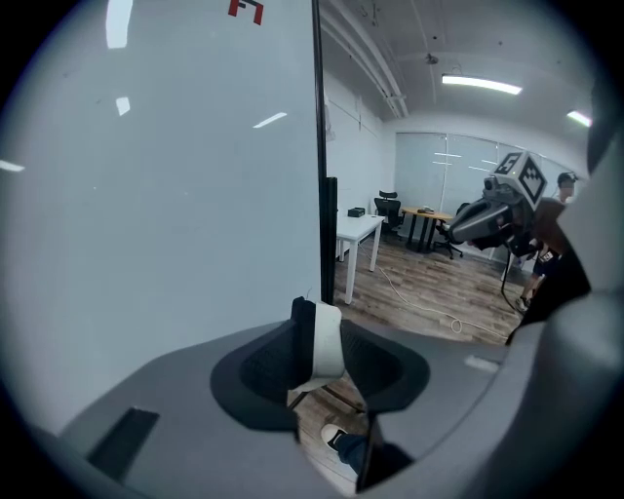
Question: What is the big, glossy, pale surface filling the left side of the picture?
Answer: It looks like a whiteboard with ceiling lights reflected in it.

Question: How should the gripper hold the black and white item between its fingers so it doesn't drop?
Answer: Grip its sides firmly and evenly.

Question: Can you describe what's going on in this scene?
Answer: A gripper is holding a small black and white block in front of a large glossy board. Behind it is a room with a wood-look floor, tables, office chairs and bright ceiling lights. On the right there is another gripper-like device with a black and white marker cube, and a person in a dark cap is partly visible.

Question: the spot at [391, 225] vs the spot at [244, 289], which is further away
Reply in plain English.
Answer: Comparing the spot at [391, 225] with the spot at [244, 289], the object at greater depth is the spot at [391, 225].

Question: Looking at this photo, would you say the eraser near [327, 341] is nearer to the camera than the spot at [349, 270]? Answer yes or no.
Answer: Yes

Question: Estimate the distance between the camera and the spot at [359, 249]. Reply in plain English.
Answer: Judging by eye, the spot at [359, 249] is 105.4 inches from the camera.

